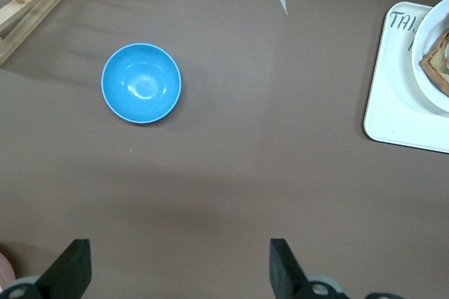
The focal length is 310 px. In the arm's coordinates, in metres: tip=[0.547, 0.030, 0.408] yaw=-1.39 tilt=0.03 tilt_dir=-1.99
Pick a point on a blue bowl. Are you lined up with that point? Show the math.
Blue bowl: at (140, 75)
Where the gripper would land: (190, 140)
Error right in the image ≈ -0.087 m
Error up in the image ≈ 0.123 m
Image right, in the arm's axes = (cos(yaw), sin(yaw)) = (cos(-1.39), sin(-1.39)) = (0.180, -0.984)
Image up, in the arm's axes = (-sin(yaw), cos(yaw)) = (0.984, 0.180)
Move = error right × image right + error up × image up = -0.087 × (0.180, -0.984) + 0.123 × (0.984, 0.180) = (0.105, 0.108) m
New position = tip + move = (0.547, 0.030) + (0.105, 0.108) = (0.652, 0.138) m
Length of the move = √(0.105² + 0.108²) = 0.151 m
Lined up (within 0.02 m)? 0.151 ≥ 0.02, so no
